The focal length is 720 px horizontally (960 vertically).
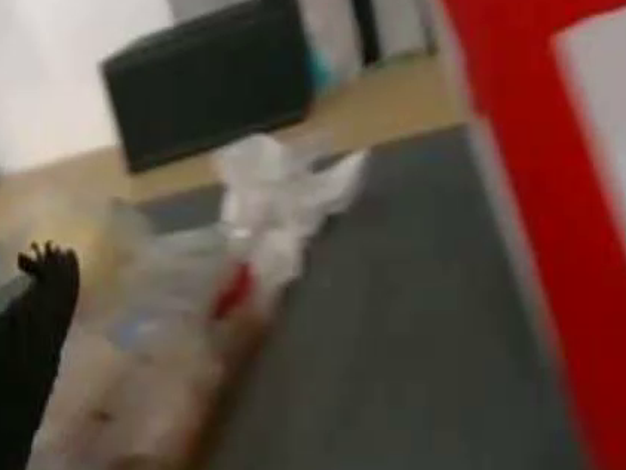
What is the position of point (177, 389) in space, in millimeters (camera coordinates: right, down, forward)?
(-62, 54, 332)

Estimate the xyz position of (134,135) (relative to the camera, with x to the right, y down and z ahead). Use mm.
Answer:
(-187, -78, 764)

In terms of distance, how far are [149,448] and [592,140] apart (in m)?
0.213

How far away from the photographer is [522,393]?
310 millimetres

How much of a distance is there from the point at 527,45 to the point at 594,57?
0.019 meters

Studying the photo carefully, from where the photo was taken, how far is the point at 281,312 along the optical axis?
0.424 m

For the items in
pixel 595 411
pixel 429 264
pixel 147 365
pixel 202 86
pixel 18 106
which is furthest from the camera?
pixel 18 106

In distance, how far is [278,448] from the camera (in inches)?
12.82

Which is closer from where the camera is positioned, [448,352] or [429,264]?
[448,352]

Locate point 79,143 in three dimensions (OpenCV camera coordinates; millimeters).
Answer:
(-310, -91, 968)

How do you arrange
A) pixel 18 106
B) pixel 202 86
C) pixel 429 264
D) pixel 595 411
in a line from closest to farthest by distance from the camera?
pixel 595 411 → pixel 429 264 → pixel 202 86 → pixel 18 106

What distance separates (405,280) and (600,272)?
24.6 centimetres

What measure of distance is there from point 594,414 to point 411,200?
0.320 metres

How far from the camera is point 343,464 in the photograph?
0.302 meters

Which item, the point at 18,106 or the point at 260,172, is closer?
the point at 260,172

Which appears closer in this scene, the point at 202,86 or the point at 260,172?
the point at 260,172

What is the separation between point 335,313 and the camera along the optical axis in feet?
1.327

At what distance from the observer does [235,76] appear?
2.417 feet

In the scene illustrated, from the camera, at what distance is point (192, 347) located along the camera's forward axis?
0.352 m

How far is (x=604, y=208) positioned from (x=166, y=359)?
0.744 ft

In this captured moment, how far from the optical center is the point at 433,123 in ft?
2.095

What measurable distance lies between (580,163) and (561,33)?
0.023 meters

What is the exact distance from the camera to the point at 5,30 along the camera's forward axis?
947 mm
